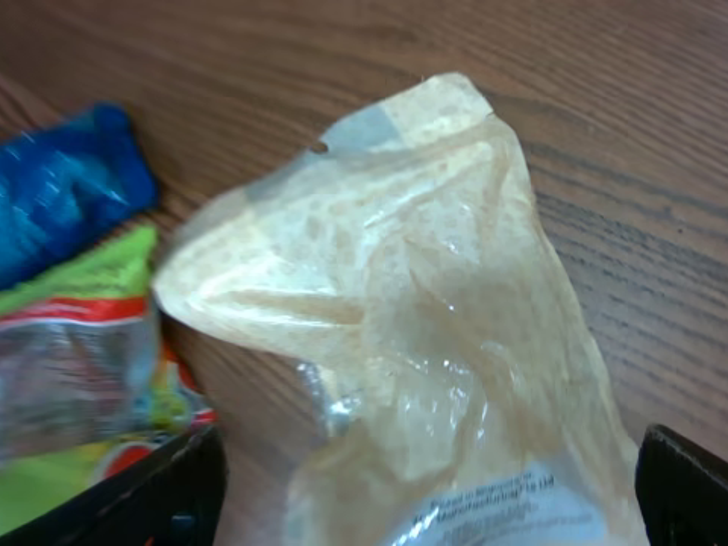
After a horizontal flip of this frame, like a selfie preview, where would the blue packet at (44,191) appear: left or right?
right
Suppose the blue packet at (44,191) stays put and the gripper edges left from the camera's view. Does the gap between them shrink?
yes
